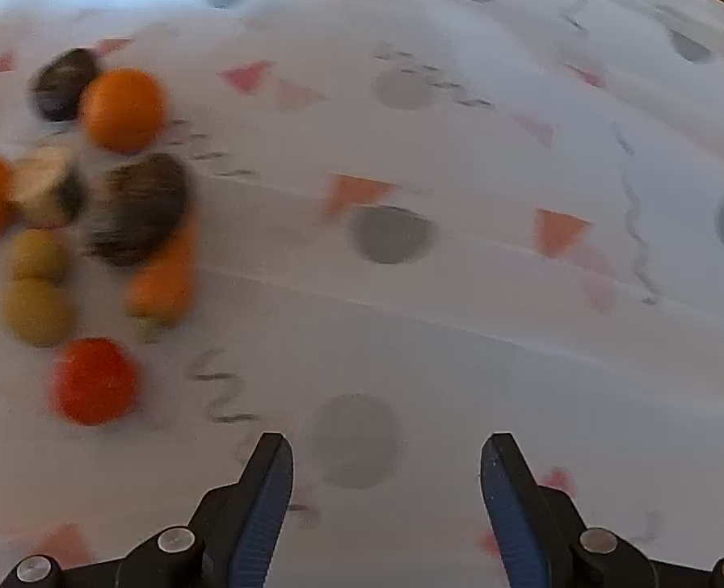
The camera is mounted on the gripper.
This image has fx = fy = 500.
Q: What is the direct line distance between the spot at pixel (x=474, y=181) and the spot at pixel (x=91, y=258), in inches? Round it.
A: about 6 inches
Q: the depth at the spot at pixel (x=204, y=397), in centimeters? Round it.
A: about 16 centimeters
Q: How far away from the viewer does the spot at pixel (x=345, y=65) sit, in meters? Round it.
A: about 0.23 meters
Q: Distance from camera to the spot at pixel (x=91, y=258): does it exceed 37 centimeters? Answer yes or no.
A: no
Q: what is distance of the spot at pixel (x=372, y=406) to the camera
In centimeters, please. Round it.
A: about 16 centimeters
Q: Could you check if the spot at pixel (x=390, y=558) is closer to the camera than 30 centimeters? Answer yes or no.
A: yes
